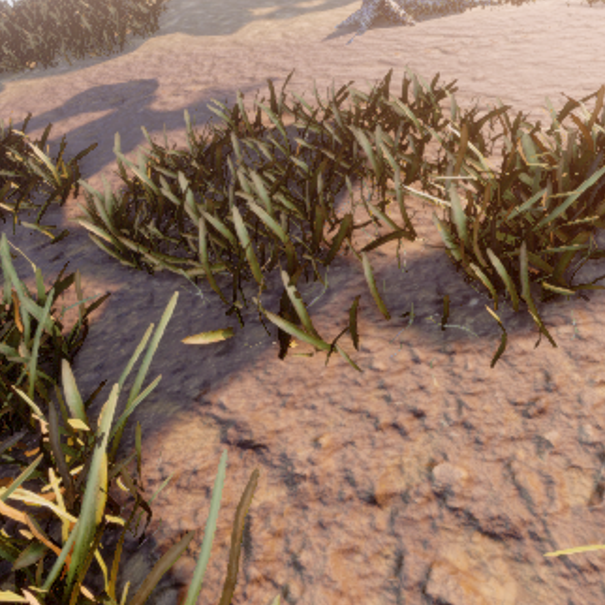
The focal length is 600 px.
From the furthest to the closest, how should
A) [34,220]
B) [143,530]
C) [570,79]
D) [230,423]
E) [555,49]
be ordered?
[555,49], [570,79], [34,220], [230,423], [143,530]

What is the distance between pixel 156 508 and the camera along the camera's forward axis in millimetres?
4088

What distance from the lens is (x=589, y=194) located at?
5.55 metres

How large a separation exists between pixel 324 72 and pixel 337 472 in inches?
384

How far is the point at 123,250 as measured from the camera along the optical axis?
6.70 metres

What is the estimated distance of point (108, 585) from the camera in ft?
12.3

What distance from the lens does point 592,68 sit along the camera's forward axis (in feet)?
30.9

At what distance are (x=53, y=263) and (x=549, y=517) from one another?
18.9 ft

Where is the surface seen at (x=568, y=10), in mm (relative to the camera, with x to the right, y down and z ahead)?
(6069, -6664, 12605)

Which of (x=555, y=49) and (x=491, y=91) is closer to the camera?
(x=491, y=91)

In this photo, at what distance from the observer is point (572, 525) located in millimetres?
3639

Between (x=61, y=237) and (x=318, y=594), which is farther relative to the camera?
(x=61, y=237)

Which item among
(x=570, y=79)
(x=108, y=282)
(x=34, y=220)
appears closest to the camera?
(x=108, y=282)

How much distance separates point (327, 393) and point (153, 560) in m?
1.54

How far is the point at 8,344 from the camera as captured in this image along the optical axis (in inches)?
188

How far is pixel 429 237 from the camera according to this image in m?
6.05

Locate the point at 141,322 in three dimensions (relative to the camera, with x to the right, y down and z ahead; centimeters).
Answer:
(-150, 14, 580)

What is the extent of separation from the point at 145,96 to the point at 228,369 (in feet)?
30.8

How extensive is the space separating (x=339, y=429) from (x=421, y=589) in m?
1.13

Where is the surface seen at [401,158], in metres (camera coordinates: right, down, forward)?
(1.29, -1.90, 7.59)

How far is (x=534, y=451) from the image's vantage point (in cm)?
399

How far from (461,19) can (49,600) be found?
45.8 ft

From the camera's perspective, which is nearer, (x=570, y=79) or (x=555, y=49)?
(x=570, y=79)
